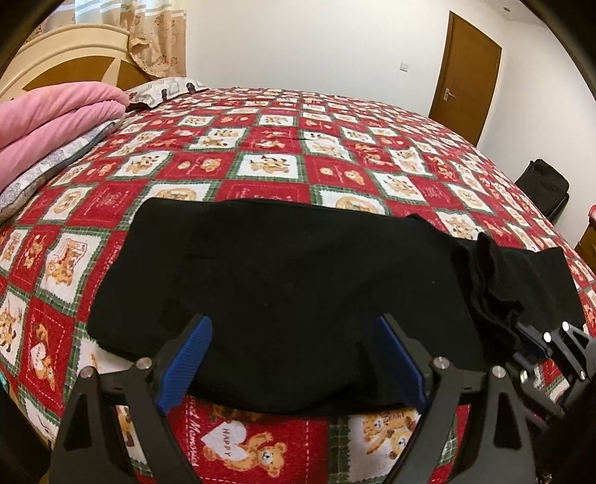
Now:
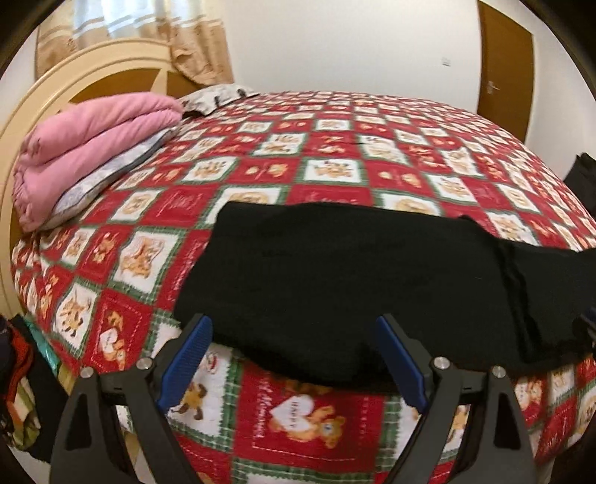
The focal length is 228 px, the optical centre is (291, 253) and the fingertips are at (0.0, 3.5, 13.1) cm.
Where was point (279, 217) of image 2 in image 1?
[203, 215]
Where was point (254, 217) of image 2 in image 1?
[173, 215]
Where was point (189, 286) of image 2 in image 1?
[103, 297]
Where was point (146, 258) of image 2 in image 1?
[70, 263]
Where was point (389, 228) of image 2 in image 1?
[334, 227]
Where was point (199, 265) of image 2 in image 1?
[114, 271]
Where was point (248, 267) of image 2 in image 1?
[163, 274]
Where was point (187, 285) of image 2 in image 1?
[101, 294]
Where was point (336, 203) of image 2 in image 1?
[270, 200]
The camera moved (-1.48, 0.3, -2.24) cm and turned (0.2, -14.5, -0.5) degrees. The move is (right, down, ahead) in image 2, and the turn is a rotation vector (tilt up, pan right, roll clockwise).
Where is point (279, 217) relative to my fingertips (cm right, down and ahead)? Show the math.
Match in image 1: (203, 215)
Lens distortion: too large to triangulate
Depth ≈ 18.9 cm
Right of the camera = (x − centre x) × depth ÷ focal length = (279 − 291) × 18.9 ÷ 228 = -1.0 cm
Down from the camera = (y − centre y) × depth ÷ focal length = (217 − 253) × 18.9 ÷ 228 = -3.0 cm
Offset = (right, down, depth) − fingertips = (-1.0, -3.0, 18.9) − (0.0, 3.5, 13.1) = (-1.0, -6.5, 5.8) cm
If I closed now, would that point be between the fingertips? no
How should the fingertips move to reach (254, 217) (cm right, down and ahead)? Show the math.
Match in image 1: (173, 215)
Lens distortion: too large to triangulate
Depth ≈ 19.0 cm
Right of the camera = (x − centre x) × depth ÷ focal length = (254 − 291) × 19.0 ÷ 228 = -3.1 cm
Down from the camera = (y − centre y) × depth ÷ focal length = (217 − 253) × 19.0 ÷ 228 = -3.0 cm
Offset = (right, down, depth) − fingertips = (-3.1, -3.0, 19.0) − (0.0, 3.5, 13.1) = (-3.1, -6.5, 5.9) cm
If I closed now, would that point be between the fingertips? no
